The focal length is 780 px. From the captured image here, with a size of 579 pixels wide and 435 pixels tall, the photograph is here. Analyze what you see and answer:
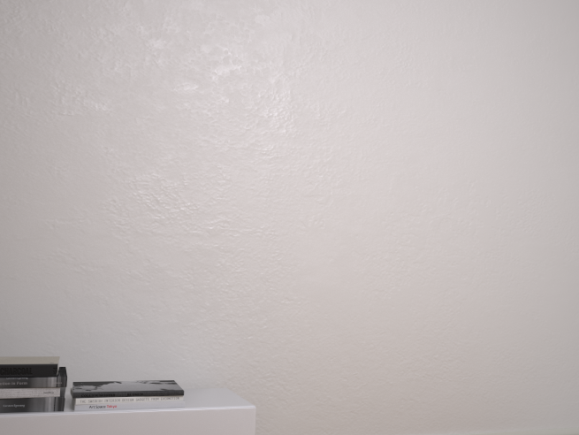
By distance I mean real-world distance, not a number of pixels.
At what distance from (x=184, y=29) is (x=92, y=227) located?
87 cm

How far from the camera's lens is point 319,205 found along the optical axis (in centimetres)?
333

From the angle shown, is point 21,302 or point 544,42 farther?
point 544,42

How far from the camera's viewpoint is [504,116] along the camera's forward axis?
11.9 feet

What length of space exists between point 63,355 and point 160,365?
0.35 metres

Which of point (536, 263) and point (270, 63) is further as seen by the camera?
point (536, 263)

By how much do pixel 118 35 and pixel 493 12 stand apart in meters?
1.72

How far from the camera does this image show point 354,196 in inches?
133

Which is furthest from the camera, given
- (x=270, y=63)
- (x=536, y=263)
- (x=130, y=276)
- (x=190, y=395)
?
(x=536, y=263)

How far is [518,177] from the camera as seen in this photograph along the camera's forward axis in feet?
11.9

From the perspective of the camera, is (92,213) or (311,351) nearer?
(92,213)

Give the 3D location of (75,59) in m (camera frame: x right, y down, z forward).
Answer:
(-0.80, -0.60, 3.08)

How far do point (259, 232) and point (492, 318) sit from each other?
45.9 inches

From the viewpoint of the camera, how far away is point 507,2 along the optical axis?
3.66 meters

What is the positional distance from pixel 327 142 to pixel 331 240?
420 mm

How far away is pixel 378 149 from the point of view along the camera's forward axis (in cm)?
342

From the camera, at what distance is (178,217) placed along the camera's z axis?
3154 mm

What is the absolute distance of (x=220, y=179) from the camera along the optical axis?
10.5 ft

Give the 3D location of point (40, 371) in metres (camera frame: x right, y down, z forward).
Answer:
(-0.76, 0.48, 2.51)

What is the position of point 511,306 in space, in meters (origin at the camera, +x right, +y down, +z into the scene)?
(1.03, 0.41, 3.56)

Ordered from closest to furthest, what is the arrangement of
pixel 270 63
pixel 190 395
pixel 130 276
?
pixel 190 395 → pixel 130 276 → pixel 270 63

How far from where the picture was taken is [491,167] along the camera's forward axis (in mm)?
3579

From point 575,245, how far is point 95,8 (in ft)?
7.83
